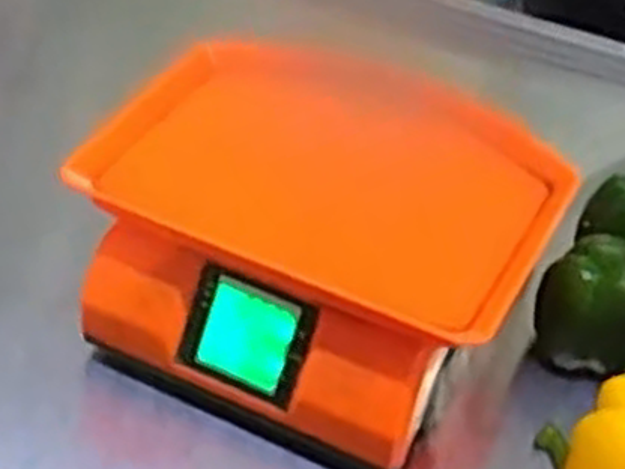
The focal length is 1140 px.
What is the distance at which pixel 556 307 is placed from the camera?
2.532 feet

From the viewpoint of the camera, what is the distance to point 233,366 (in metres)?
0.713

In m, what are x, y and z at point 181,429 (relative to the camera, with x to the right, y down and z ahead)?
(-0.086, 0.127, 0.731)

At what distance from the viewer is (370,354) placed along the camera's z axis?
67.8 centimetres

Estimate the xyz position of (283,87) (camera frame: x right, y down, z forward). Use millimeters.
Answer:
(-21, -104, 822)

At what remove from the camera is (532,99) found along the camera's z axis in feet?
3.636

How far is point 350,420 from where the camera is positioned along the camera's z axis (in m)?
0.674

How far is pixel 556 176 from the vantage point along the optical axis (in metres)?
0.766

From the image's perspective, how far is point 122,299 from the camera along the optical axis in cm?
72.8

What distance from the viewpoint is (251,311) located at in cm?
70.4

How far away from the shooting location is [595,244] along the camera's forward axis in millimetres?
762

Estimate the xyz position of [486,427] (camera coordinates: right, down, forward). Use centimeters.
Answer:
(12.2, 13.6, 80.1)

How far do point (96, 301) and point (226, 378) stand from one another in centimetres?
9.8
